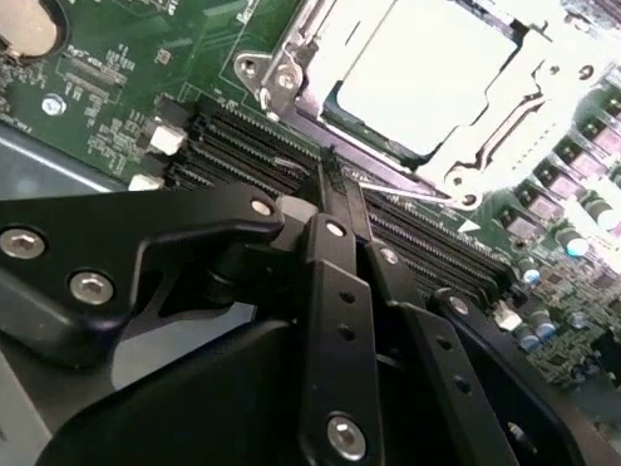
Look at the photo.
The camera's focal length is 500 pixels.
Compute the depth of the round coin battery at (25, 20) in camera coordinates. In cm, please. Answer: Somewhere near 14.9 centimetres.
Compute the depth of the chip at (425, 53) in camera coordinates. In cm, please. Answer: Somewhere near 15.2 centimetres.
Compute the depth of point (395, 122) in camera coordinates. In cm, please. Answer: Somewhere near 16.5 centimetres.
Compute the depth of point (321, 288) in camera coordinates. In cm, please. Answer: Somewhere near 9.4 centimetres.
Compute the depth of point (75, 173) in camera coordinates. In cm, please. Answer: Somewhere near 17.9 centimetres.
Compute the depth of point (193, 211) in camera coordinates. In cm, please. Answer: Somewhere near 10.1 centimetres.
